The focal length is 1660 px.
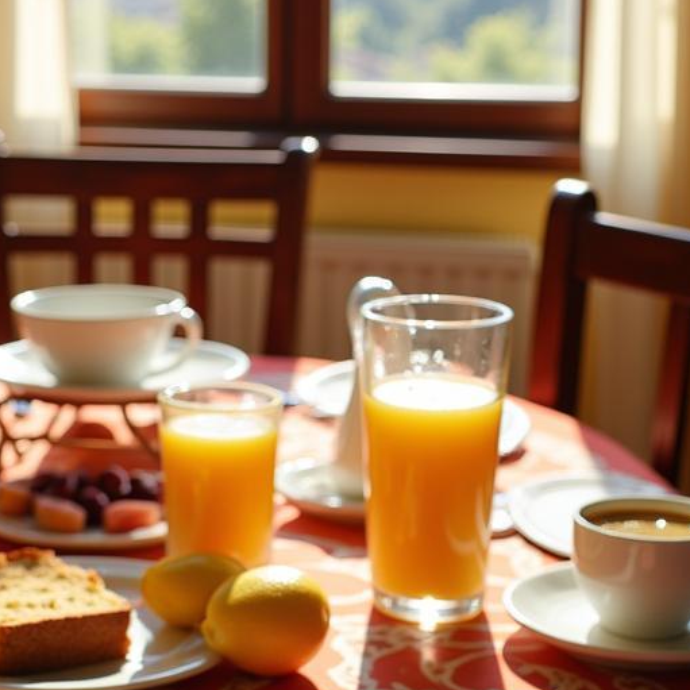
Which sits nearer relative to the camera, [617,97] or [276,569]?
[276,569]

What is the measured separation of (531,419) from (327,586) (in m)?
0.57

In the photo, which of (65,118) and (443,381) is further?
(65,118)

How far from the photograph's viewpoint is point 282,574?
110 cm

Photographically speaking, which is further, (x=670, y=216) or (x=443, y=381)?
(x=670, y=216)

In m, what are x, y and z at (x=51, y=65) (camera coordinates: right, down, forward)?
(-0.60, -0.57, 3.41)

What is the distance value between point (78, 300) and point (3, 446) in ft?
0.78

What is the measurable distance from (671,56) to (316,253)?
2.58 ft

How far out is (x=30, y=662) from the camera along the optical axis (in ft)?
3.51

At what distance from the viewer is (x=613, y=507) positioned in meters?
1.22

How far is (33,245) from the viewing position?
2.36 m

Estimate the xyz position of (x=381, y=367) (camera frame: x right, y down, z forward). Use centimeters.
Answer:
(3, 2, 126)

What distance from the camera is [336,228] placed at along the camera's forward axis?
11.6ft

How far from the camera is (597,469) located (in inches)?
63.6

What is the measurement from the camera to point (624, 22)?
323 centimetres

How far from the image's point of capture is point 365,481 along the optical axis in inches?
56.7

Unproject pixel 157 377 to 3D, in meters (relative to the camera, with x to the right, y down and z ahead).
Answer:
(-0.19, 0.03, 1.65)

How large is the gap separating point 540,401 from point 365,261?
143 cm

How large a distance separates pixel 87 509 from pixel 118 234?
3.51ft

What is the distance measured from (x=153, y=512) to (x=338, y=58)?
7.69ft

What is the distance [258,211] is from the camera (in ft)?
11.6
